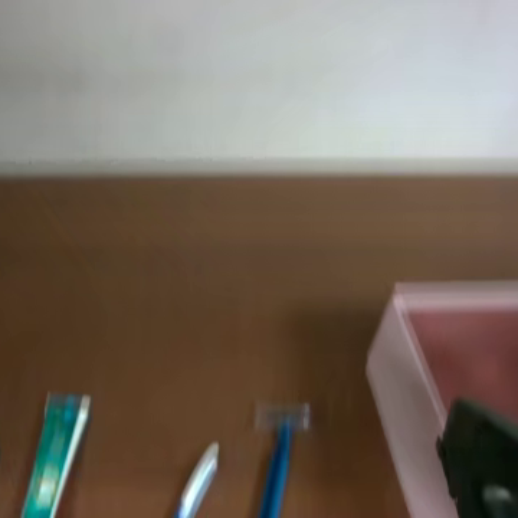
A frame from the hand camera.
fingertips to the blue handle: 10 inches
